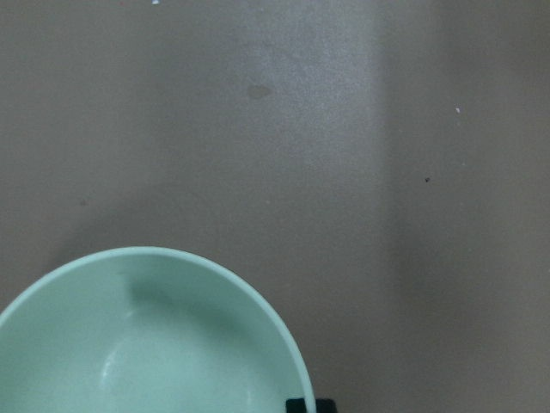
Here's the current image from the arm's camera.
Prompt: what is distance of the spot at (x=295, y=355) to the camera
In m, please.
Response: 0.180 m

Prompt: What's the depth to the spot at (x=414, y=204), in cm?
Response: 21.2 cm

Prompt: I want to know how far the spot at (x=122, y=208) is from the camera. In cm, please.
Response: 21.2 cm

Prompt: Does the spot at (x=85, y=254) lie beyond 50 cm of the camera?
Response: nope

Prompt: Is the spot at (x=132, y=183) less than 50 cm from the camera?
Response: yep

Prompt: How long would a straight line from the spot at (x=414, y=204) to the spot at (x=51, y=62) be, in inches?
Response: 8.5 in

